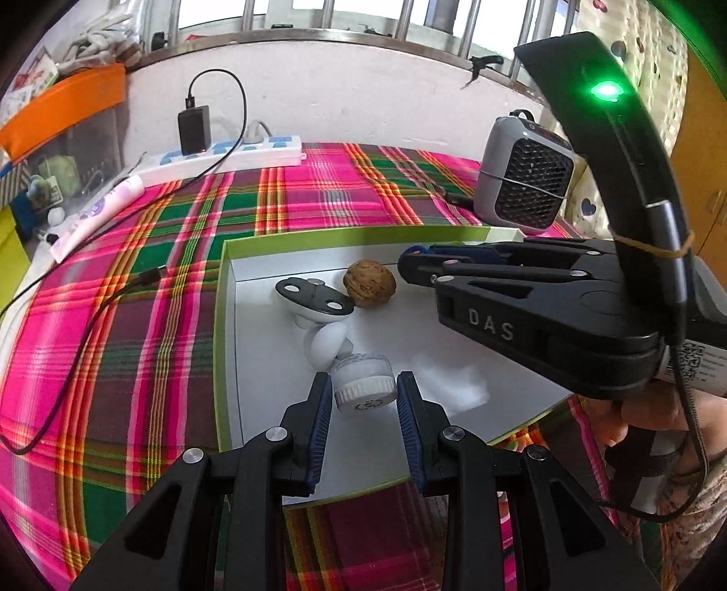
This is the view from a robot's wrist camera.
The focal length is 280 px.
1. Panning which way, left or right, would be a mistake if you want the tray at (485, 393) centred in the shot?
left
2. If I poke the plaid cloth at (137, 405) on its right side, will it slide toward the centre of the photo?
no
